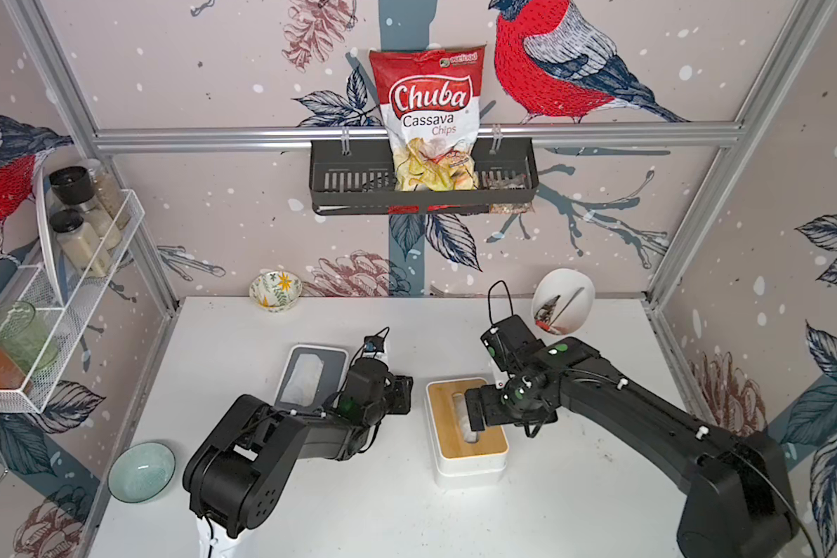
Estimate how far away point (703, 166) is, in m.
1.032
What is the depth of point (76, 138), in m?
0.911
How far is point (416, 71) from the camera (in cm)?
79.7
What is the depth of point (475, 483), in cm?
91.8
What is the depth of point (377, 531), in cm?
87.7
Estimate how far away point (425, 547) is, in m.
0.853
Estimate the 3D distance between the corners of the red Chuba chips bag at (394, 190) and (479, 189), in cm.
14.9
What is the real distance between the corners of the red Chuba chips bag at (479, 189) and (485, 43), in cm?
22.1
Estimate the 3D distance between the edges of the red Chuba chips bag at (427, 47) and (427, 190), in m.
0.216
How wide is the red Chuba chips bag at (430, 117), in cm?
16.2
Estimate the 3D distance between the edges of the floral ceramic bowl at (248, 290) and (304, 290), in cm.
12.9
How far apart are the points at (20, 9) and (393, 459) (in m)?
0.934
